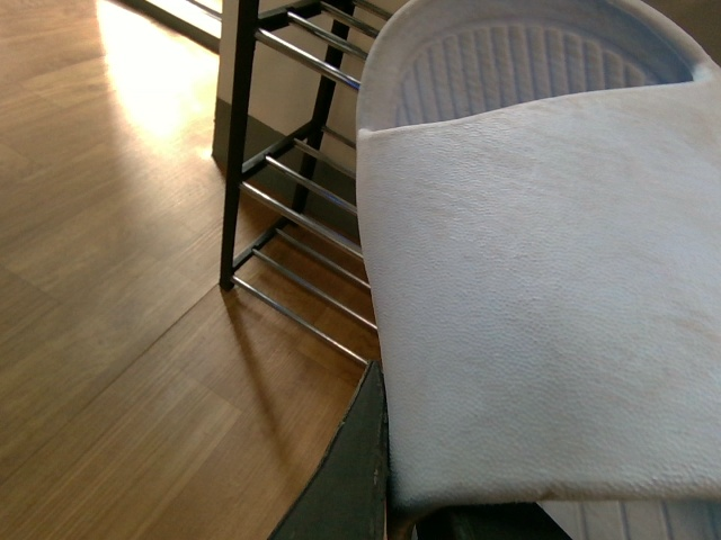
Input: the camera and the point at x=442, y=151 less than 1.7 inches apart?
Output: no
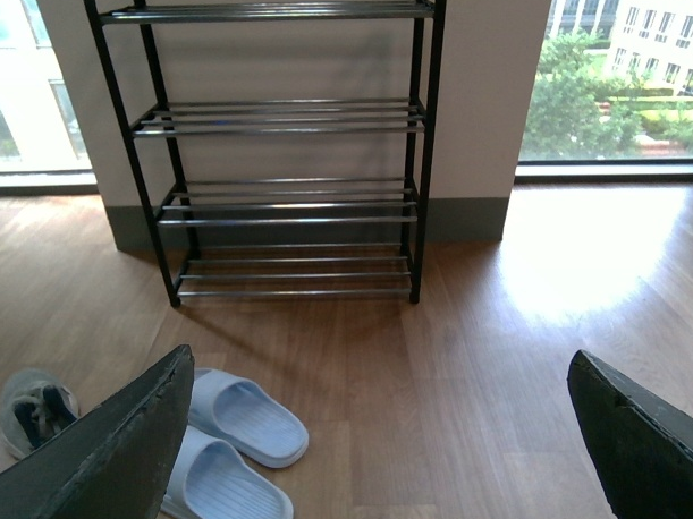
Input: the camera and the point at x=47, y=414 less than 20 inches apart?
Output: no
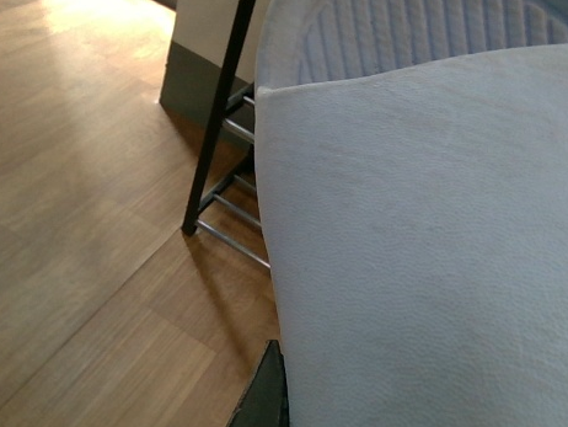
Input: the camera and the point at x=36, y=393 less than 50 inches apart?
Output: yes
